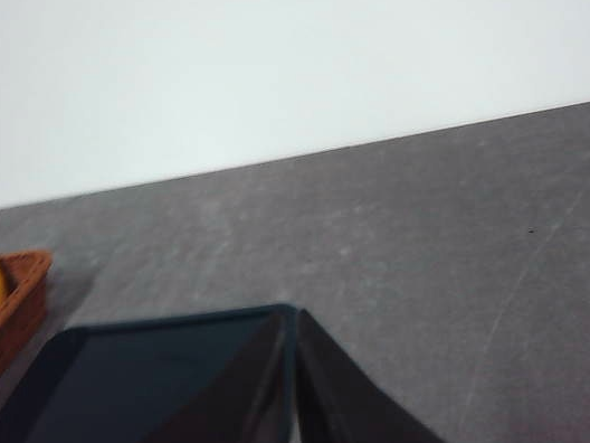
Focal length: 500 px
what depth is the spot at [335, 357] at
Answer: 9.7 cm
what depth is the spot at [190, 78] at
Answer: 72.8 cm
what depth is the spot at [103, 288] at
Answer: 58.6 cm
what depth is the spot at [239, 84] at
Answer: 72.6 cm
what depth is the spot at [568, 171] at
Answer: 56.5 cm
